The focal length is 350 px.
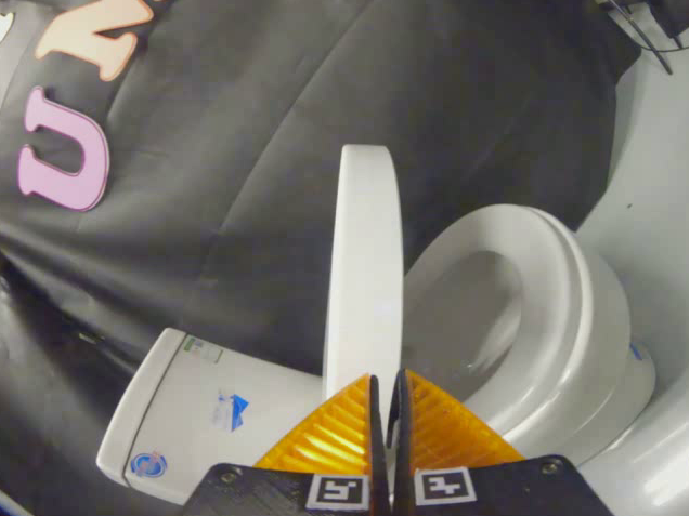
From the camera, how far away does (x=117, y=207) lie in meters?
0.703

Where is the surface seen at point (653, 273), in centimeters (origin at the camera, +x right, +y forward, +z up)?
(49.7, 41.6, -3.6)

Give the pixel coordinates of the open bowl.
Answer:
(483, 309)

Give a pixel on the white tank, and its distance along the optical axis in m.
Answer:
[190,419], 0.398 m

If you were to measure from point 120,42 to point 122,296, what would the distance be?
0.699 meters

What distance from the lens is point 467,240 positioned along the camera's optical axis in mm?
382

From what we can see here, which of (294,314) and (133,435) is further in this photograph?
(294,314)

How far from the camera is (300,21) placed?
0.503 m

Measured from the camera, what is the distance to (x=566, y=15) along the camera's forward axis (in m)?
0.451

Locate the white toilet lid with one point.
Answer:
[363, 262]

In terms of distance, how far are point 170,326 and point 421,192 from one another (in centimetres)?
70.8

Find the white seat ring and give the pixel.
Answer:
(547, 316)

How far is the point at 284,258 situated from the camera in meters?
0.753

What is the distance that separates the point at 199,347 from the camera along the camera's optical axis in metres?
0.537

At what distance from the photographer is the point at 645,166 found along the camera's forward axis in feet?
1.627

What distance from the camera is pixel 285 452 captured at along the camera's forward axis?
0.300 ft

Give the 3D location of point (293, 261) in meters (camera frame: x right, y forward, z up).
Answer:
(-0.111, 0.755, -0.009)

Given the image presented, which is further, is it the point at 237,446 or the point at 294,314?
the point at 294,314

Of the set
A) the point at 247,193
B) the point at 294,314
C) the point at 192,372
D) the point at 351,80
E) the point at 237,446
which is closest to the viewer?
the point at 237,446

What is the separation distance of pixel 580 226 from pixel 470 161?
320mm

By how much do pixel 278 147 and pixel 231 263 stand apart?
31.1 centimetres
